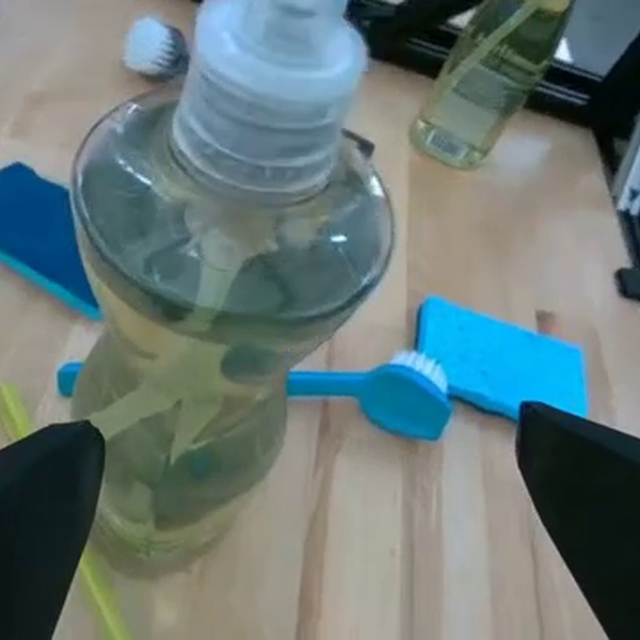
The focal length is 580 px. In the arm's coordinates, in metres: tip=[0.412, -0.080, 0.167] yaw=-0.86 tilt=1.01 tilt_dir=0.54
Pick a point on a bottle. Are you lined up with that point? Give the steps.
Bottle: at (232, 303)
Spot straight below the gripper: (174, 602)
Error right in the image ≈ -0.018 m (measured parallel to the ground, though from here the point appears right of the landing spot)
Error up in the image ≈ 0.013 m
Image right, in the arm's axes = (cos(yaw), sin(yaw)) = (cos(-0.86), sin(-0.86)) = (0.652, -0.758)
Image up, in the arm's axes = (-sin(yaw), cos(yaw)) = (0.758, 0.652)
Move = error right * image right + error up * image up = -0.018 * (0.652, -0.758) + 0.013 * (0.758, 0.652) = (-0.002, 0.022) m
Target = tip + move = (0.412, -0.080) + (-0.002, 0.022) = (0.410, -0.058) m
Distance to move = sqrt((-0.002)^2 + 0.022^2) = 0.022 m
Lined up (within 0.02 m)? 0.022 >= 0.02, so no
